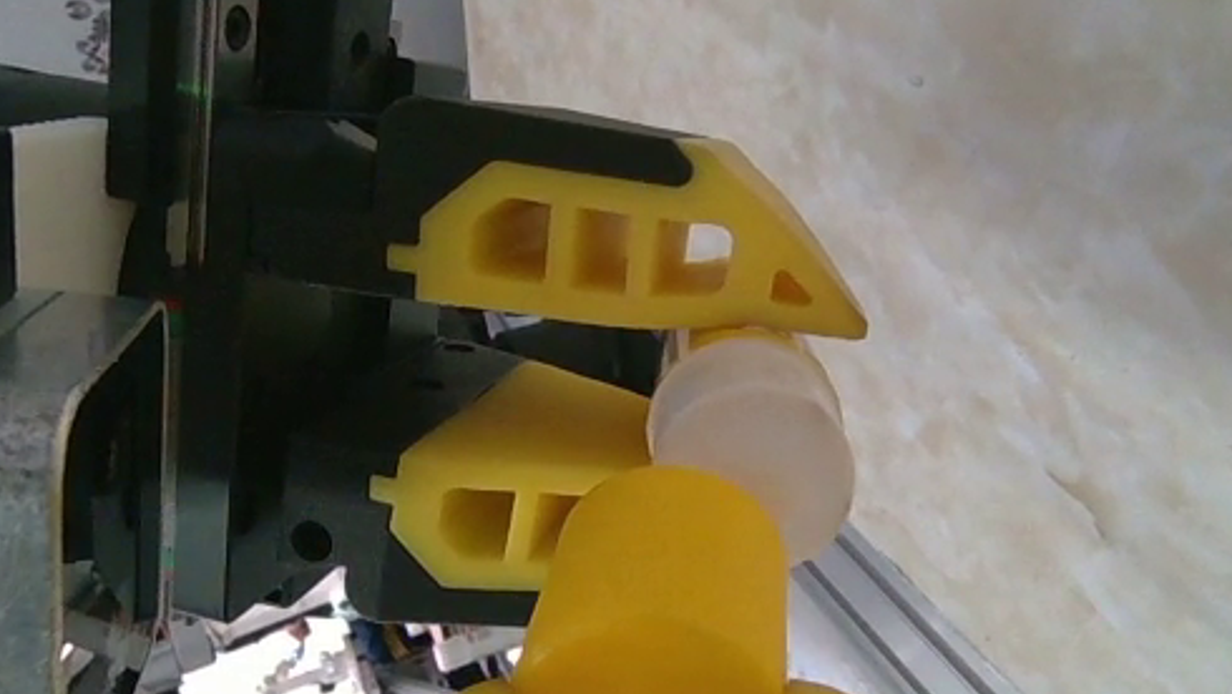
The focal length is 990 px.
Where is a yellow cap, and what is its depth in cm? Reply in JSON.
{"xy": [652, 660], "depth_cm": 8.3}
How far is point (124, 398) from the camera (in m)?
0.104
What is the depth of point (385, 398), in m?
0.152
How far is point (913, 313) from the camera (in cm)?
32.2
